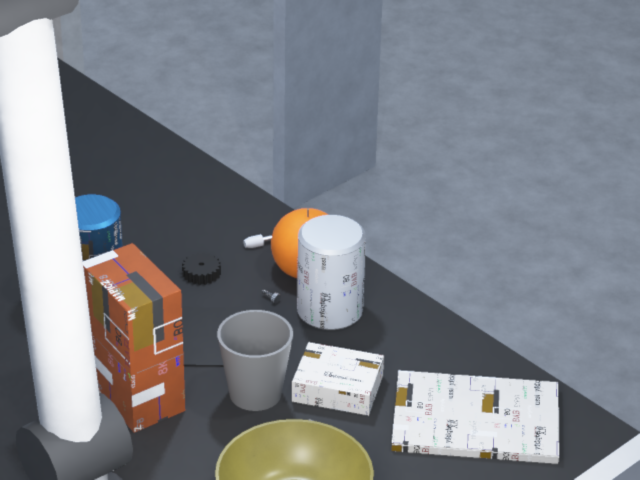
(1) I need to know if the gear at (201, 268) is closer than 1 m to the camera. (yes/no)
Solution: No
(2) Distance of the book at (476, 417) from the lens?
Solution: 1.92 m
(3) How far do you reckon the plug at (256, 241) is from the cup at (255, 357)?
Solution: 0.31 m
(4) Which is closer to the camera if you compare the plug at (256, 241) and the cup at (255, 357)?
Solution: The cup
(5) Determine the distance from the spot at (142, 327) to the gear at (201, 268).
Solution: 0.29 m
(6) What's the depth of the spot at (492, 421) in this frame?
Solution: 1.92 m
